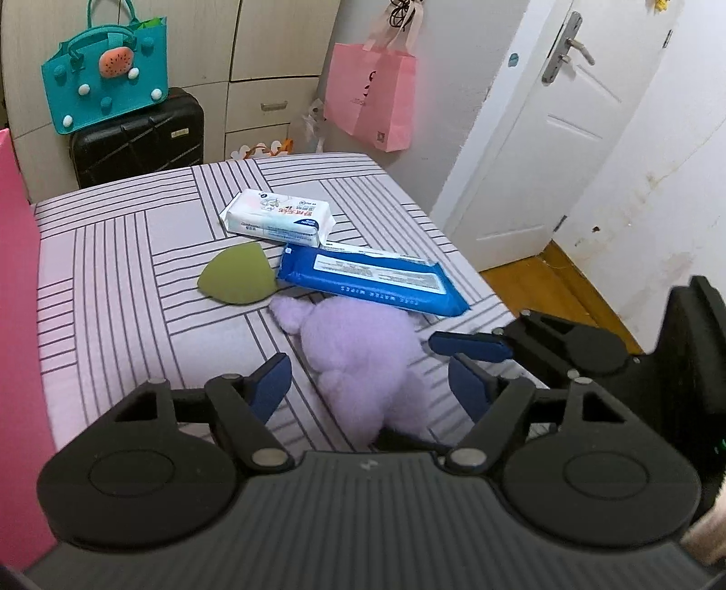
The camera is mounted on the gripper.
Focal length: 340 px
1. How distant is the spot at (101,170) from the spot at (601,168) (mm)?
It comes to 1833 mm.
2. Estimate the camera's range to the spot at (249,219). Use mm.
Its depth is about 253 mm.
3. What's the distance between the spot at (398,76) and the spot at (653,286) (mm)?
Estimated: 1400 mm.
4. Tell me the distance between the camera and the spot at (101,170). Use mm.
Roughly 578 mm.
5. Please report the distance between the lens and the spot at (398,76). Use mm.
Around 711 mm.
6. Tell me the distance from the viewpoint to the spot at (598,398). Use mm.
76 mm from the camera.
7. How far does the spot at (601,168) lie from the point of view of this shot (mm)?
The camera is 1224 mm from the spot at (601,168).
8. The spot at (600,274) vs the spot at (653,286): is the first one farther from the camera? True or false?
true
